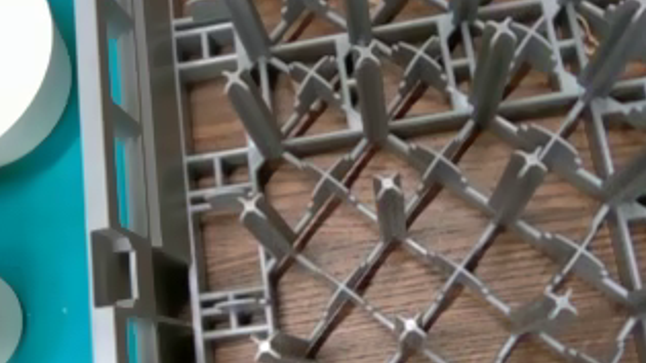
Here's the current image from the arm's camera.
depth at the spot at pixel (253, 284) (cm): 33.4
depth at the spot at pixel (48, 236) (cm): 35.7
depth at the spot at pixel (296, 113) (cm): 34.9
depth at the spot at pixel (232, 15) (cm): 31.2
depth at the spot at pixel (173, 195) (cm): 32.0
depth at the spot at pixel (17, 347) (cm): 34.2
